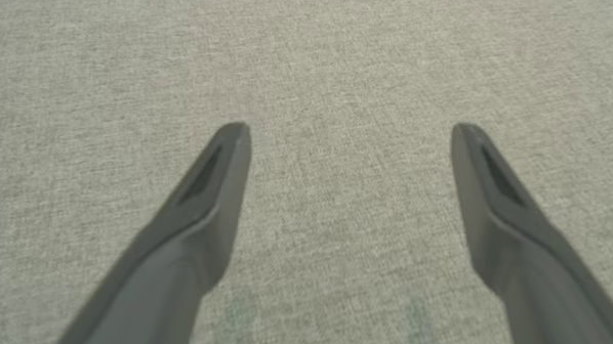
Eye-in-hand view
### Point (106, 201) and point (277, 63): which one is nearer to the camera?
point (106, 201)

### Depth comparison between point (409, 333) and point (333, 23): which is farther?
point (333, 23)

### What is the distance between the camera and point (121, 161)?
16.1 centimetres

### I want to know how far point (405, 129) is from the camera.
17.6 centimetres

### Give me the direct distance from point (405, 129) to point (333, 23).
7.2 centimetres

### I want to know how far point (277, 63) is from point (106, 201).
8.3 centimetres

